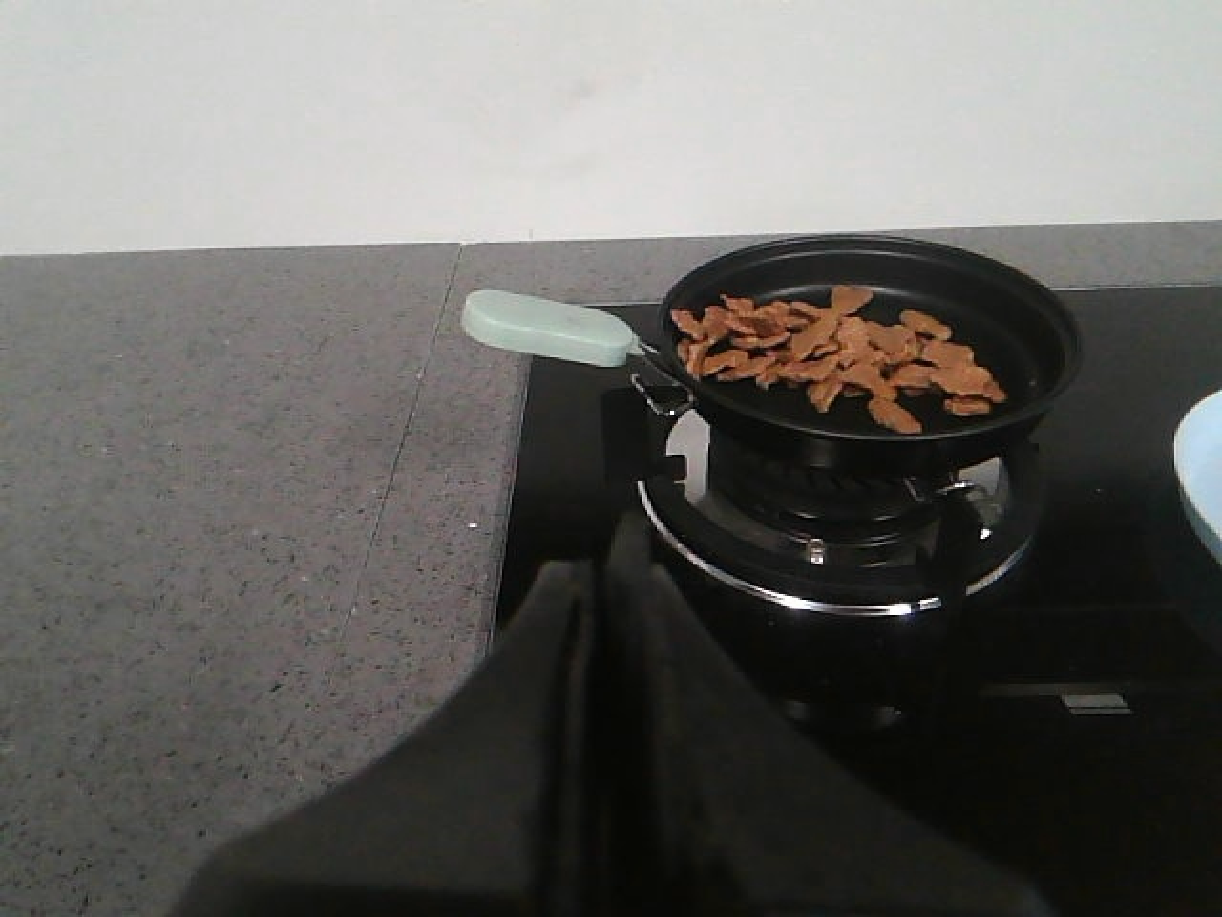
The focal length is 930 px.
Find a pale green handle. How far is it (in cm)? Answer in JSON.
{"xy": [548, 327], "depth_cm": 34.2}
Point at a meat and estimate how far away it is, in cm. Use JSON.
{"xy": [835, 356], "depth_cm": 38.3}
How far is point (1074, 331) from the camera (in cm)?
36.9
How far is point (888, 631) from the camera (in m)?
0.36
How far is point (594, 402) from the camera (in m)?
0.50
